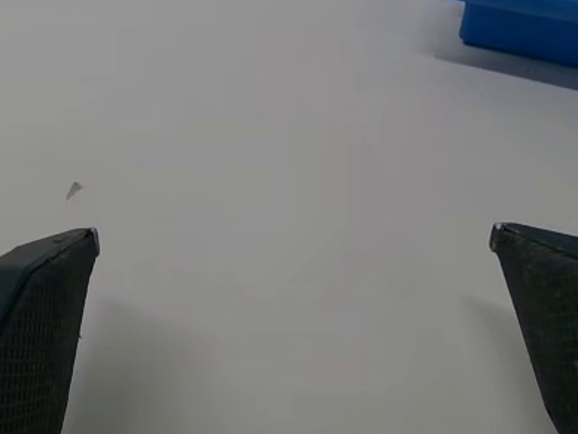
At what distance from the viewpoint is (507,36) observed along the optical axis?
0.699 feet

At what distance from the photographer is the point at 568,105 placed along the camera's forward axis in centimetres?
19.7

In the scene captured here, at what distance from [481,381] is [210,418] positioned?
48mm

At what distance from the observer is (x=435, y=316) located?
0.117 metres

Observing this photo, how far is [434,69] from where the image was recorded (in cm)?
21.0

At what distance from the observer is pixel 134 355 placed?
0.109 meters

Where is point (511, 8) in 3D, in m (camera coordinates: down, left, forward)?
(-0.067, -0.071, 0.192)

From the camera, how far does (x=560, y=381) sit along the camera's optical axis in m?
0.085

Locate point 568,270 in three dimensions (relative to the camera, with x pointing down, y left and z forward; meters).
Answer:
(0.007, -0.037, 0.082)

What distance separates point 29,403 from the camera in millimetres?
70

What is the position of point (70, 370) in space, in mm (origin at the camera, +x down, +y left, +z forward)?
(23, 32, 84)

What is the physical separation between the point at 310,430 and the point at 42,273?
0.053 m

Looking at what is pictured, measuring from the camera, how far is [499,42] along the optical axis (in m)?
0.217

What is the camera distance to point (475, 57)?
0.718 feet

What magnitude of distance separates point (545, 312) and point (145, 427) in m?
0.066
